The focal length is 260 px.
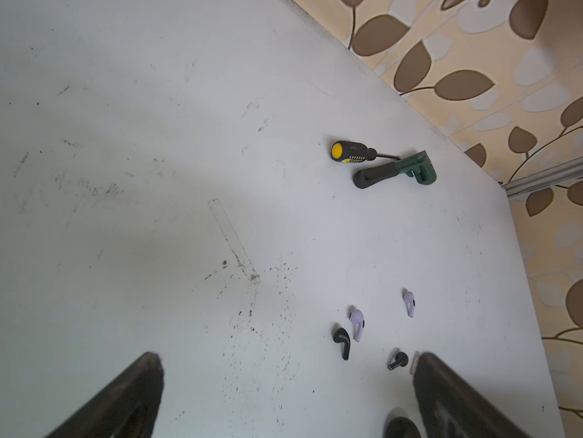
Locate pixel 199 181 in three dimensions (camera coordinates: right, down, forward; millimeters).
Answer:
(-90, -34, 253)

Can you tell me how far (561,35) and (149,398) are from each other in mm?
743

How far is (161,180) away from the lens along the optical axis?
0.765 ft

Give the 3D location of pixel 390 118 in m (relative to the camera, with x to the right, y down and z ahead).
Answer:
(0.194, -0.184, 0.509)

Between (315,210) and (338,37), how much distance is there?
1.236 feet

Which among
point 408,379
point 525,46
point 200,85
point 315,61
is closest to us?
point 200,85

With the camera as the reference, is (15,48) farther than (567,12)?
No

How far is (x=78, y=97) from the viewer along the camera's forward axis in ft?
0.706

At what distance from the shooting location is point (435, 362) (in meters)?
0.085

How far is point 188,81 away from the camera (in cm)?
27.9

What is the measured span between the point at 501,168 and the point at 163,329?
936 millimetres

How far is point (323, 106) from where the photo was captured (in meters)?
0.401

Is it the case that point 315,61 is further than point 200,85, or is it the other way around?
point 315,61

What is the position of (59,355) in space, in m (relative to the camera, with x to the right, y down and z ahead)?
(-0.151, 0.083, 0.166)

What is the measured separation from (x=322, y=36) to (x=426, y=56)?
0.745 feet

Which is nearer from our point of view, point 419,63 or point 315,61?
point 315,61

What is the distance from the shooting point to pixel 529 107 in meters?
0.586

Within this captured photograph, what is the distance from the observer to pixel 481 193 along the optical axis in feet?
2.187

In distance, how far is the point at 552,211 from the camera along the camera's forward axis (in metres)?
0.730

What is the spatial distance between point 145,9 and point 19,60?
0.134 meters

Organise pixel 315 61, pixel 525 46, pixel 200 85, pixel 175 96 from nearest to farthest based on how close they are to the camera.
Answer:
pixel 175 96 < pixel 200 85 < pixel 315 61 < pixel 525 46

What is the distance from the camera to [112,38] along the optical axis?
0.806 feet

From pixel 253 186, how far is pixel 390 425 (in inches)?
11.62
